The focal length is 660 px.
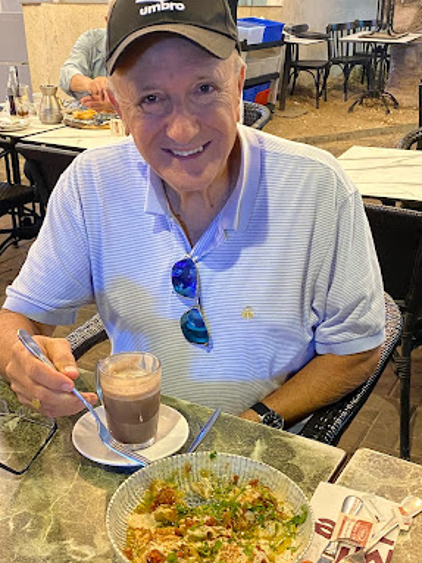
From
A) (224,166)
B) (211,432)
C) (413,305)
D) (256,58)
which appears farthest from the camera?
(256,58)

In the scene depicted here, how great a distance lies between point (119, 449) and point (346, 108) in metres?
10.7

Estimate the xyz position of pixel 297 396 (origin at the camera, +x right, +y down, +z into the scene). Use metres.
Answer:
(0.20, 0.27, 1.54)

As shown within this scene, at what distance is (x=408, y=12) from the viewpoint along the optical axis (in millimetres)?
11176

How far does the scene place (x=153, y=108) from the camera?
55.2 inches

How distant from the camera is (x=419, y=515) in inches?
41.5

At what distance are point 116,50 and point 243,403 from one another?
0.84 metres

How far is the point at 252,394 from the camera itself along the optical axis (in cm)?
158

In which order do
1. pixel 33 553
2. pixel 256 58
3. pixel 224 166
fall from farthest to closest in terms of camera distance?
pixel 256 58, pixel 224 166, pixel 33 553

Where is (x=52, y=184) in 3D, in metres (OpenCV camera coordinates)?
(-0.89, -0.54, 3.70)

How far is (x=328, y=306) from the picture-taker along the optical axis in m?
1.54

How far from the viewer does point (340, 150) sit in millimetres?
8442

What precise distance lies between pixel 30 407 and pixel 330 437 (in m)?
0.67

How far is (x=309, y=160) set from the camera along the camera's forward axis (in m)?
1.57

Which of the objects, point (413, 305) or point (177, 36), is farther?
point (413, 305)

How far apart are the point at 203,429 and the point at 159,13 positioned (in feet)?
2.65

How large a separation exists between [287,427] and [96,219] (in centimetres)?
68

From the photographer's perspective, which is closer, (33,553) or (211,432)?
(33,553)

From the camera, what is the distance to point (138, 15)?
1.31 m

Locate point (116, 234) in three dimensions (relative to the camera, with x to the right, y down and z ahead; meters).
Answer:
(-0.23, -0.11, 1.60)

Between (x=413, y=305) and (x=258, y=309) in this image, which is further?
(x=413, y=305)

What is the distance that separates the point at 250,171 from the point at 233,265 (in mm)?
222

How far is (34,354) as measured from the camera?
1298 mm
